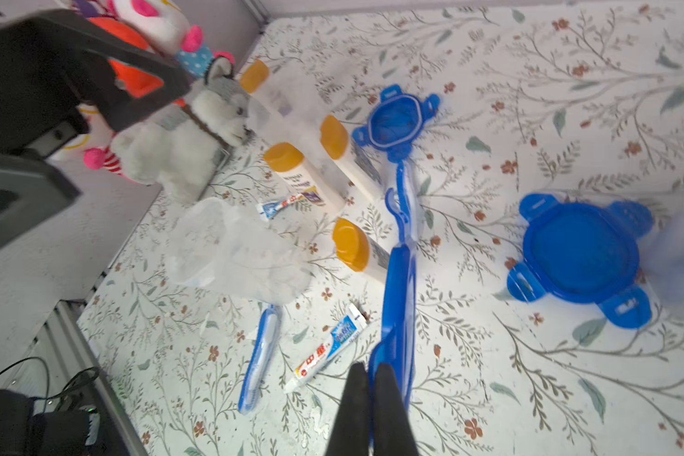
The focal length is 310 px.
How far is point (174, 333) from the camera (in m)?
0.453
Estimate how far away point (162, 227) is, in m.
0.576
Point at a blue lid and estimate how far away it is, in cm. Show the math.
Position in the image: (581, 251)
Opposite edges: (565, 299), (596, 207)
Span in the image = √((596 - 565)² + (299 - 207)²) = 97 px
True span ≈ 8.6 cm
Depth = focal length · true span / span in the image = 310 · 8.6 / 97 = 27.5 cm
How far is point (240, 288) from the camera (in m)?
0.309
